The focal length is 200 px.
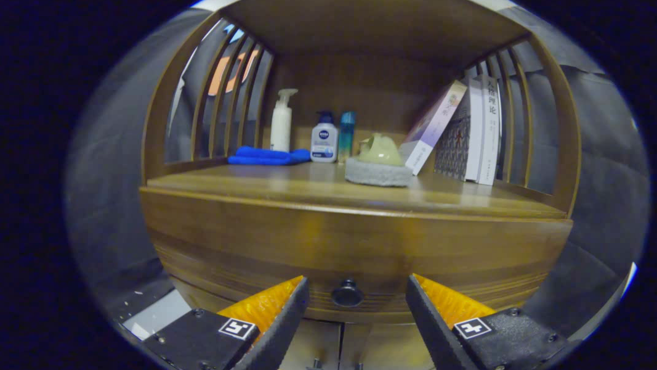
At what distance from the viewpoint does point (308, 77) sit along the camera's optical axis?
0.442m

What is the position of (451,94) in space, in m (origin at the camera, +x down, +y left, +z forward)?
(-0.195, -0.207, 0.269)

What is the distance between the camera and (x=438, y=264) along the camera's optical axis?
12.2 cm

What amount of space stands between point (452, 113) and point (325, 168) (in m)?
0.250

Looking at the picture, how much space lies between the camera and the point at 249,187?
0.155 m

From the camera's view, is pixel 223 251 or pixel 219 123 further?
pixel 219 123

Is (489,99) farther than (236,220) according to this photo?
Yes

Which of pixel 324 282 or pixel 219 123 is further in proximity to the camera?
pixel 219 123

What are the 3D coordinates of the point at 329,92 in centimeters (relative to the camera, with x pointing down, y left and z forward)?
(-26.5, 0.8, 44.5)

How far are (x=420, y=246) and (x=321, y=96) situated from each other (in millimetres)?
455

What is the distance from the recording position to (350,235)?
0.128m

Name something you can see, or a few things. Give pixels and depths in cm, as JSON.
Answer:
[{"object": "blue cloth", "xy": [268, 156], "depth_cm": 35.4}, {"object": "closed wooden drawer", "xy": [354, 241], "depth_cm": 12.8}]

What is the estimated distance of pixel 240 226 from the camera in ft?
0.454

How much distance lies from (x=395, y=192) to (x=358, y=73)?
42.6cm

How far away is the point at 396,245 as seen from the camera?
0.408ft

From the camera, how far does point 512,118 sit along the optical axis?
0.206m

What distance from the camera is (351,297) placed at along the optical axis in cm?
11.6

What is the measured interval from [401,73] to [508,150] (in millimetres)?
335
